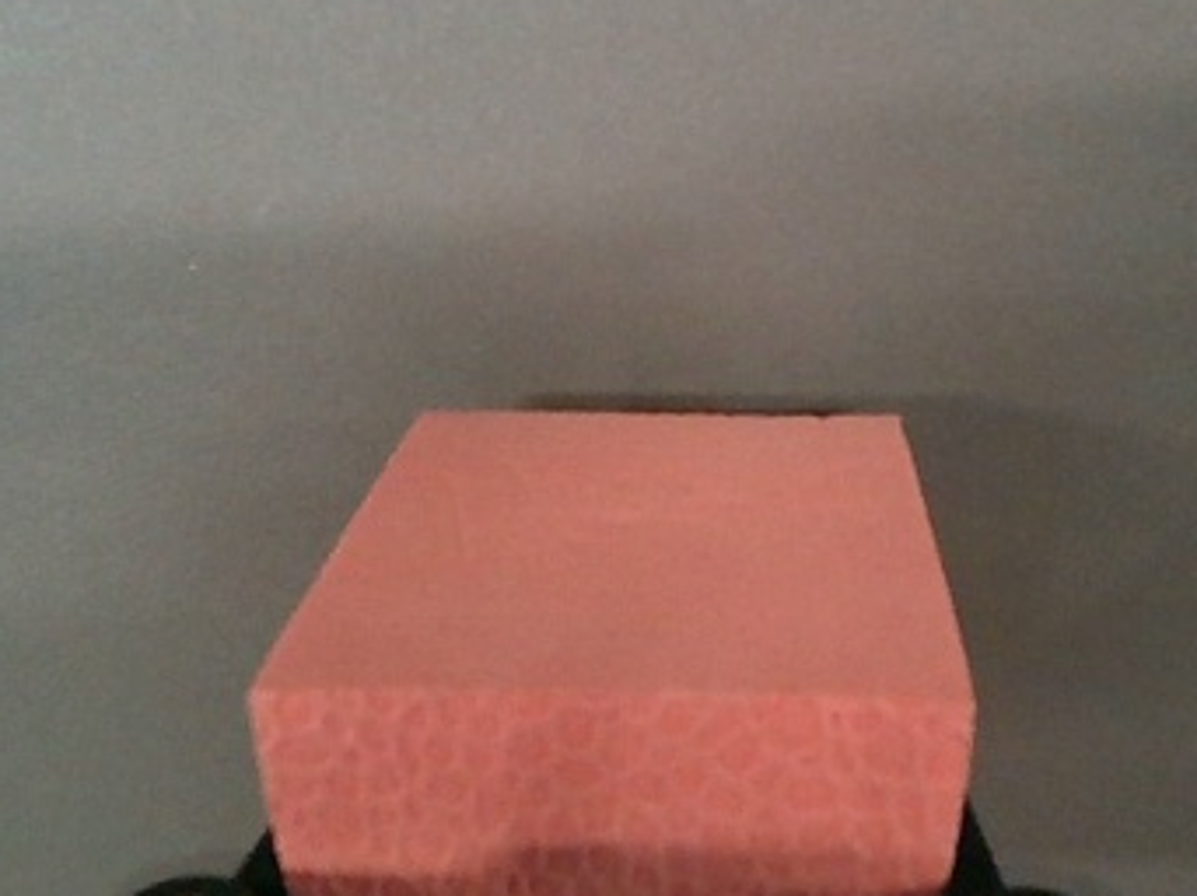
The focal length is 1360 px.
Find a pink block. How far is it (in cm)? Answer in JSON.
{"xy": [614, 705], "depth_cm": 11.6}
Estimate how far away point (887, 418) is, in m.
0.17
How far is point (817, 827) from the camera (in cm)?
12.1
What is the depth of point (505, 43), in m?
0.17
